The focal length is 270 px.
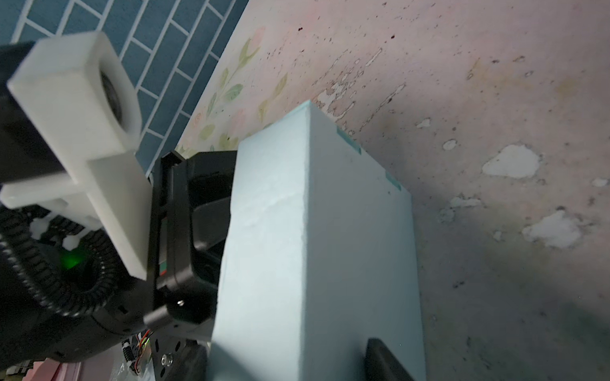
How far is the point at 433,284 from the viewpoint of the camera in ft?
0.493

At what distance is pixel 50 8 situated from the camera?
38.7 centimetres

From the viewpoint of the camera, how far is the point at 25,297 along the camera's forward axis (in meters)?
0.112

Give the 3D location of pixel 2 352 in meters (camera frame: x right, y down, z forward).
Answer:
(-0.136, 0.068, 0.108)

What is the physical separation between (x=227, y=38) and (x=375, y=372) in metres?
0.605

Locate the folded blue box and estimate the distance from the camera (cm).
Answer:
(274,241), 8.8 cm

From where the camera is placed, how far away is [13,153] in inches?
2.96

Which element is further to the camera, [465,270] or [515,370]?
[465,270]

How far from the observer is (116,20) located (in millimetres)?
437

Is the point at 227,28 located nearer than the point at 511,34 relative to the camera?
No

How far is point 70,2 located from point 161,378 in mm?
519

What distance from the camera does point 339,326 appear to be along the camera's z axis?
0.085m

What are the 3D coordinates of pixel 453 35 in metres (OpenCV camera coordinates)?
(0.098, -0.097, 0.195)

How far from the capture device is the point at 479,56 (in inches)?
6.99

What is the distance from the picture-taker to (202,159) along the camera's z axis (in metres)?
0.141

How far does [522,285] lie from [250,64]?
0.381 metres

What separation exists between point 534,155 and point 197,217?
16.5 centimetres

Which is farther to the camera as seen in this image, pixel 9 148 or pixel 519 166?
pixel 519 166
